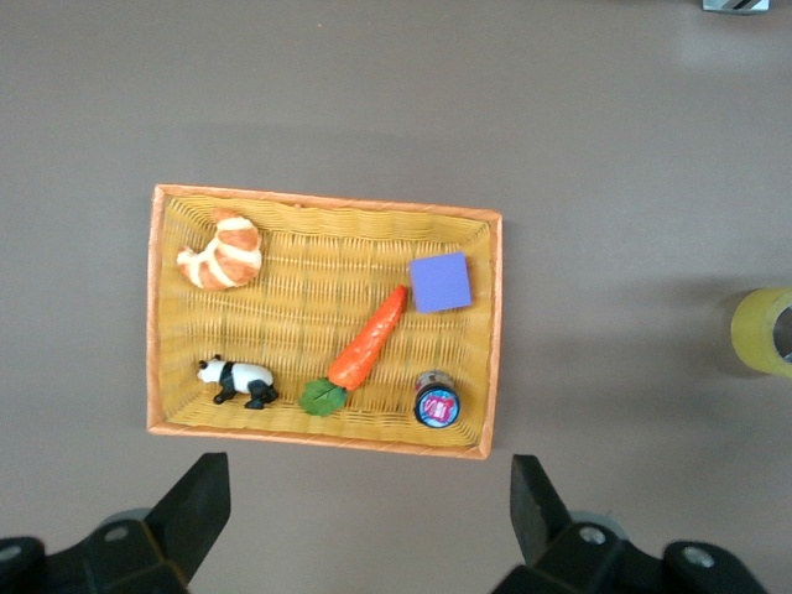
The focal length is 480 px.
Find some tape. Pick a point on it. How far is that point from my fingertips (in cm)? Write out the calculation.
Where the fingertips would meet: at (369, 483), depth: about 16.4 cm
Tape: at (765, 333), depth: about 55.9 cm
Forward = object depth - fingertip depth = 55.9 - 16.4 = 39.5 cm
Right of the fingertips: about 44.0 cm
Down from the fingertips: about -2.5 cm
Distance = sqrt(forward^2 + right^2 + down^2) = sqrt(39.5^2 + 44.0^2 + (-2.5)^2) = 59.2 cm
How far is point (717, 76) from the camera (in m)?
0.599
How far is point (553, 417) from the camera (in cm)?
61.2
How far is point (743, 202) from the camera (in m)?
0.605
